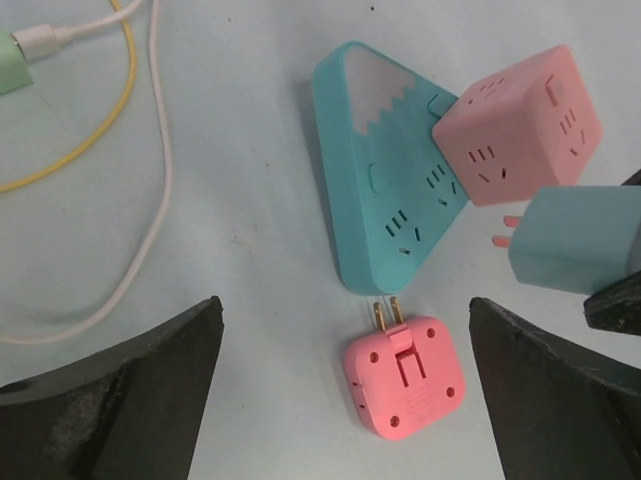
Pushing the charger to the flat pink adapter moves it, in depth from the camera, farther
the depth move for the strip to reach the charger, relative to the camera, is closer
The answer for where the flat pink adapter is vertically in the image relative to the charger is down.
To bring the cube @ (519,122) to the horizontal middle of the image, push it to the left.
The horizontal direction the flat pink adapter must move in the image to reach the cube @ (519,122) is right.
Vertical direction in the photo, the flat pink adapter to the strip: up.
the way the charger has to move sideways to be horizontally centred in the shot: left.
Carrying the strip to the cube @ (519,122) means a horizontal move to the right in the frame.
